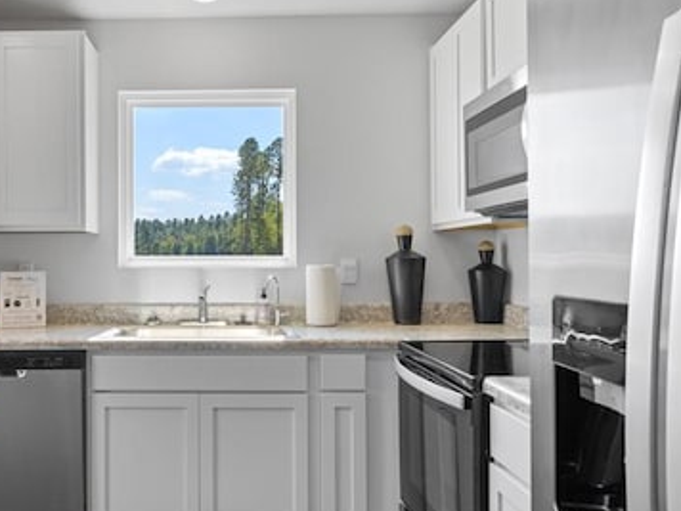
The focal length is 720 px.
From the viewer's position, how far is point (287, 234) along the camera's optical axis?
142 inches

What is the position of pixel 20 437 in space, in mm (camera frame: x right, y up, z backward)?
(-1278, -724, -2773)

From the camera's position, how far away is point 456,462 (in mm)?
2027

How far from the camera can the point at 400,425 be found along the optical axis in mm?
2780

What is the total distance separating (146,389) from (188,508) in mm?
505

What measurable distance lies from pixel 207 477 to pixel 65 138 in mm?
1645

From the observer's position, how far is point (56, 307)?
137 inches

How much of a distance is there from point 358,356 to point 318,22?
1.72 m

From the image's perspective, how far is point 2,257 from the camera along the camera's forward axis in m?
3.49

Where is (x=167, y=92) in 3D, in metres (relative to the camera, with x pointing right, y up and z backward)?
(-0.85, 0.79, -3.56)

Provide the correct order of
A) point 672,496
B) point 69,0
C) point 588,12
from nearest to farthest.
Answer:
point 672,496 < point 588,12 < point 69,0

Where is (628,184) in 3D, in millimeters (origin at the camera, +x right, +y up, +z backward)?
(323, 78, -833)

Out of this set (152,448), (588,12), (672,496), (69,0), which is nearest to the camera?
(672,496)

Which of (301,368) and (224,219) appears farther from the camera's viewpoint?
(224,219)

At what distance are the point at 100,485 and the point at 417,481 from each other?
1278 mm

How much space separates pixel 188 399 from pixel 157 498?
0.42 m

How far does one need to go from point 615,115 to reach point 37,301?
10.1 ft

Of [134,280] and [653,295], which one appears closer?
[653,295]

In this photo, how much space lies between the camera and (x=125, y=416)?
282cm

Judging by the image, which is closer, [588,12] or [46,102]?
[588,12]

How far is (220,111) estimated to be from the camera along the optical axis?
12.0ft

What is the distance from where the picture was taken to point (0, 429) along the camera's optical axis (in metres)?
2.77

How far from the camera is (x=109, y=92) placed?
355cm
